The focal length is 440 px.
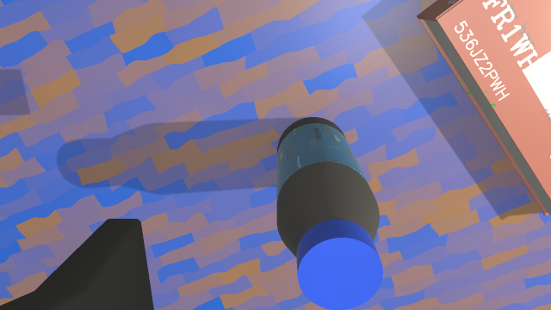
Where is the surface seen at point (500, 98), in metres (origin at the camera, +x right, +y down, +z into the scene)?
(0.120, -0.030, 0.233)

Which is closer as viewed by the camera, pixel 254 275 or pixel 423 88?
pixel 423 88

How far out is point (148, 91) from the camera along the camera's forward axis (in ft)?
0.874

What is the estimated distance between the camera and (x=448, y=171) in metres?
0.283

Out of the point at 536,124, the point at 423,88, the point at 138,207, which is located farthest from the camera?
the point at 138,207

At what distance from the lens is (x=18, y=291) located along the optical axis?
0.316 m

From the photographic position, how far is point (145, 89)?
0.266 m

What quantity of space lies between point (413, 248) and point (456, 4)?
163 millimetres

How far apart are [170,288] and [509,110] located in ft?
0.816

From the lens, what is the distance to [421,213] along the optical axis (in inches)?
11.53

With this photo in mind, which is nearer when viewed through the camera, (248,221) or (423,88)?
(423,88)

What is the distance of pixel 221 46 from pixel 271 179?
0.296 ft

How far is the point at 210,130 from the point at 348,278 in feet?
0.493

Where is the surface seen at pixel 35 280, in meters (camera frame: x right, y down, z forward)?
(-0.172, 0.090, 0.313)

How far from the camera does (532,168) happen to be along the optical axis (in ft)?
0.807

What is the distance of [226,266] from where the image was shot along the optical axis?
0.308 metres

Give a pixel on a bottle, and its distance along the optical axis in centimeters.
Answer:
(327, 215), 16.5 centimeters

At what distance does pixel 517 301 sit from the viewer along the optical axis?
0.316m
